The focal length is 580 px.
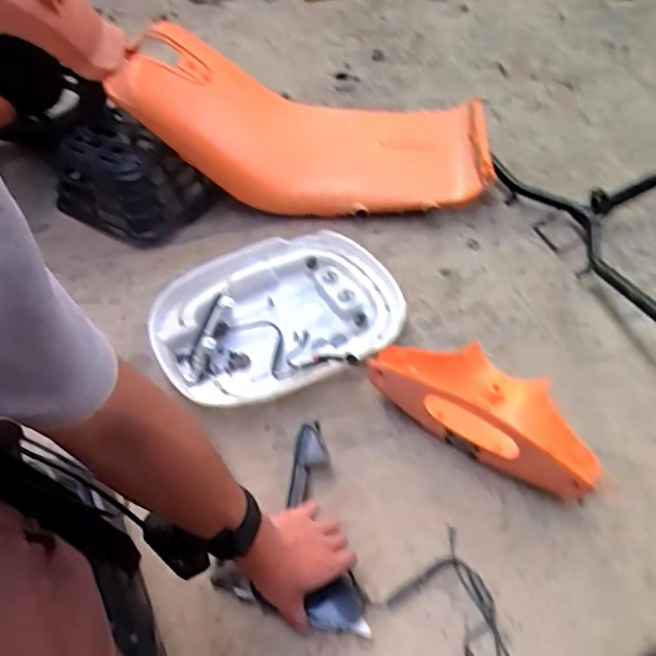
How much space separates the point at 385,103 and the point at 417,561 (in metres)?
0.832

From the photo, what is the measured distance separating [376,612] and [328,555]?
9.6 centimetres

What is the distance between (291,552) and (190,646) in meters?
0.175

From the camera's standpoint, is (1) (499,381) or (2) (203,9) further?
(2) (203,9)

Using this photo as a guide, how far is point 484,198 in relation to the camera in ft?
3.276

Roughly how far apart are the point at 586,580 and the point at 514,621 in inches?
3.83

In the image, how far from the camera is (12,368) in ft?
0.993

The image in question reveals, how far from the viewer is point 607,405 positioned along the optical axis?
0.777 metres

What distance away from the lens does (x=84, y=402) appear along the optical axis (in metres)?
0.340

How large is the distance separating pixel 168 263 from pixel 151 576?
1.573ft

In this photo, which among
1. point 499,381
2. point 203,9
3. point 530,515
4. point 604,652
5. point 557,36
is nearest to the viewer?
point 604,652

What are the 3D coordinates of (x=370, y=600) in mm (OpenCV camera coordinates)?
(46, 299, 632)

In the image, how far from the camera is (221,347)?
0.828m

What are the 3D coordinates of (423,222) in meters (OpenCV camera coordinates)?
(0.161, -0.178, 0.971)

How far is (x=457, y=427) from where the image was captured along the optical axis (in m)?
0.702

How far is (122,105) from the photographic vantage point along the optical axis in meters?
0.869

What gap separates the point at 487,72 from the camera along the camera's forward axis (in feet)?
3.613

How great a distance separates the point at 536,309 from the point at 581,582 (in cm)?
38.9

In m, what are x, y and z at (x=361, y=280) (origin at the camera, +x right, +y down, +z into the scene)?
(0.052, -0.072, 0.880)

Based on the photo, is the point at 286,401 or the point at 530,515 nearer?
the point at 530,515

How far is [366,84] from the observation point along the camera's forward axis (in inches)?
44.31

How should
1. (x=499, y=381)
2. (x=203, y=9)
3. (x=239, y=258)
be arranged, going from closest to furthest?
1. (x=499, y=381)
2. (x=239, y=258)
3. (x=203, y=9)

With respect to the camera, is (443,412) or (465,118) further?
(465,118)
